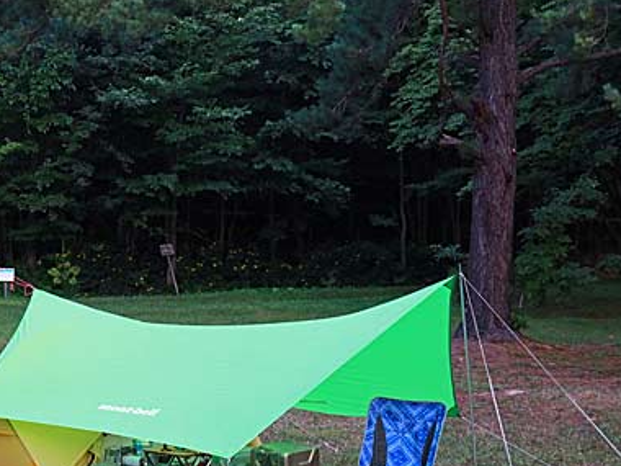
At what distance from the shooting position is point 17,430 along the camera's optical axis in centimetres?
613

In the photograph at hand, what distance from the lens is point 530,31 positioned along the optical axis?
42.0 ft

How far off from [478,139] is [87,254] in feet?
35.0

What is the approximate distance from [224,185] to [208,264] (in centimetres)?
186

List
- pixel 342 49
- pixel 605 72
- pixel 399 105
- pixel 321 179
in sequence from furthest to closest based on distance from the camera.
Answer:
1. pixel 321 179
2. pixel 399 105
3. pixel 605 72
4. pixel 342 49

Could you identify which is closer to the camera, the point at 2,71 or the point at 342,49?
the point at 342,49

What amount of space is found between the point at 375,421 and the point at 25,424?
189 centimetres

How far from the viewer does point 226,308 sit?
1718 cm

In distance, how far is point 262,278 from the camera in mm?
22636

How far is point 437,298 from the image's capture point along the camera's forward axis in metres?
6.61

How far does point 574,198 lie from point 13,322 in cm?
762

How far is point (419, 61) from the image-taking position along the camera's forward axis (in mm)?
18406

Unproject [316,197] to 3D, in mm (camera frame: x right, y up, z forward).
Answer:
(106, 694, 22520)

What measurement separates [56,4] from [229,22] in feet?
33.7

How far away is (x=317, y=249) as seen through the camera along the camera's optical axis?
78.9 ft

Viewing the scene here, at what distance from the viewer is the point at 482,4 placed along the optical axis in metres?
13.0

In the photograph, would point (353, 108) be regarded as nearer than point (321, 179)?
Yes

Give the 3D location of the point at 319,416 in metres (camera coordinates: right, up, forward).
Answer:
(0.07, -1.44, 9.10)

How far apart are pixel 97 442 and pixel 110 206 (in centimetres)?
1575

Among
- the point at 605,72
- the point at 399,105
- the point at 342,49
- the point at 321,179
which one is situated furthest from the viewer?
the point at 321,179

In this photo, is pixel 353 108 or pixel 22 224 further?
pixel 22 224

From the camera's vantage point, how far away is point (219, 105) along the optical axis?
22371mm

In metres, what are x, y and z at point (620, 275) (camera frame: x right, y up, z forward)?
(6.17, -0.85, 23.49)
